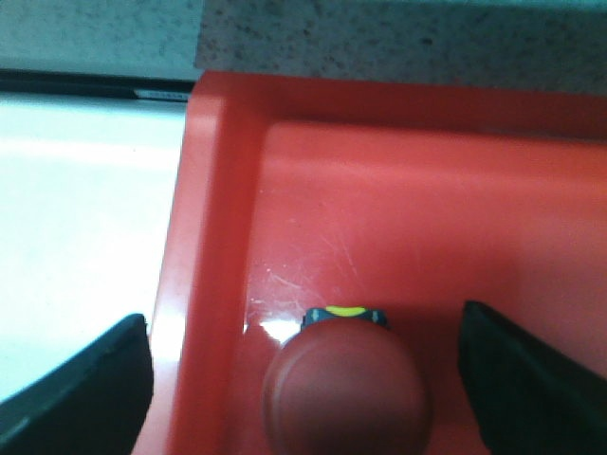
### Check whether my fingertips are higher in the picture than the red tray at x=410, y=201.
No.

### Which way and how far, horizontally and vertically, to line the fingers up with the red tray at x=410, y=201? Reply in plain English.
Correction is 1.6 inches right and 0.5 inches up.

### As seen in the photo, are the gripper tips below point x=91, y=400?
No.

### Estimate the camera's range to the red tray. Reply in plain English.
Estimated at 7.3 inches.

